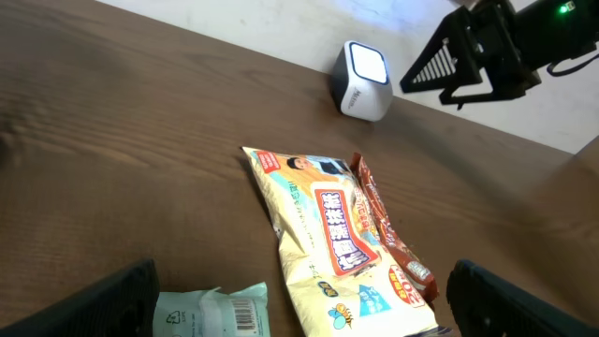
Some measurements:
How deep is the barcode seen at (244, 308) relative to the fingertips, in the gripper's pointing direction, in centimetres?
7.2
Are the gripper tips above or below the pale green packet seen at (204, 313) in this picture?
Above
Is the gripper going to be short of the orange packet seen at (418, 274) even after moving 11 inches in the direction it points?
No
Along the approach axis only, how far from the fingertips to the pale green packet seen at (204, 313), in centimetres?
6.1
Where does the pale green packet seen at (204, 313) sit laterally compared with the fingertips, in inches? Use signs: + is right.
-2.4
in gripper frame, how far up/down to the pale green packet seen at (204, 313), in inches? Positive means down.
3.7
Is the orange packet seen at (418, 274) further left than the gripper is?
No
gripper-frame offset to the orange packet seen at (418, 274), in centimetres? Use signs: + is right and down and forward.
10.7, 13.6, 13.5
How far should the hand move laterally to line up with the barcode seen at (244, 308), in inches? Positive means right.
-1.5
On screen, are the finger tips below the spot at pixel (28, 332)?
No
